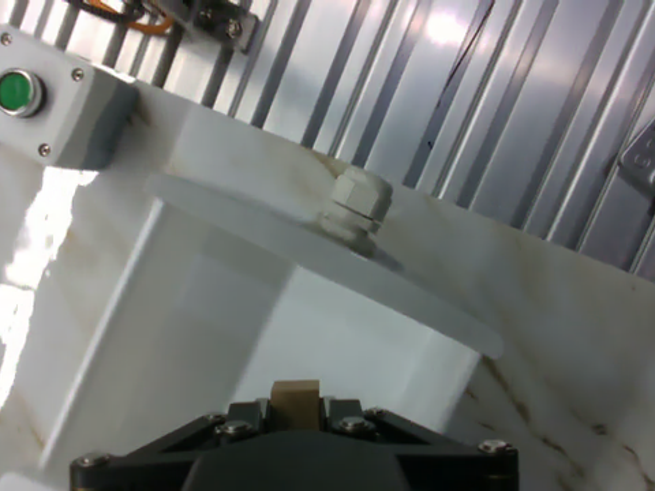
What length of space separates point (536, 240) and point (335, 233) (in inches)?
8.39

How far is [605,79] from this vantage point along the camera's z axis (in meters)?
0.428

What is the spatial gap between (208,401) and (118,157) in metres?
0.204

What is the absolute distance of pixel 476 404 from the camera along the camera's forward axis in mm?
447

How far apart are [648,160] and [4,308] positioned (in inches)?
18.64

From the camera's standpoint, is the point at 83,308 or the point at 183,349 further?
the point at 83,308

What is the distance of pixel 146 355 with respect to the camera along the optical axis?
346 millimetres

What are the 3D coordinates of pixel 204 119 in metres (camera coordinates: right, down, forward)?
(-0.090, -0.092, 0.446)

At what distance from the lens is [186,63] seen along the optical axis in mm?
448

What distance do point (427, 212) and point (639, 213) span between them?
0.467 feet

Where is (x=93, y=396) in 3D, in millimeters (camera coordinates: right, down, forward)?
(-110, 71, 288)

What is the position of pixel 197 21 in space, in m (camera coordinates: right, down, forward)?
(-0.087, -0.151, 0.411)

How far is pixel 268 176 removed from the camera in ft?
1.463

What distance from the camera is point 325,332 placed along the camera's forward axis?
0.343 meters

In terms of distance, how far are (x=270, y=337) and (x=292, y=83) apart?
195 millimetres

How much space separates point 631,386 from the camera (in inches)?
17.25

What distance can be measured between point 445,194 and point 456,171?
18mm

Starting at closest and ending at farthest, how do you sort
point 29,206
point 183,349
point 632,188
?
1. point 183,349
2. point 632,188
3. point 29,206

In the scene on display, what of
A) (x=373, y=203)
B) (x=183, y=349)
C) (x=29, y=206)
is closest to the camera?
(x=373, y=203)

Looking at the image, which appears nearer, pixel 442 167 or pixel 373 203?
pixel 373 203

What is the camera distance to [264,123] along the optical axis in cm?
44.8

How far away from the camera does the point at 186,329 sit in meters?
0.350
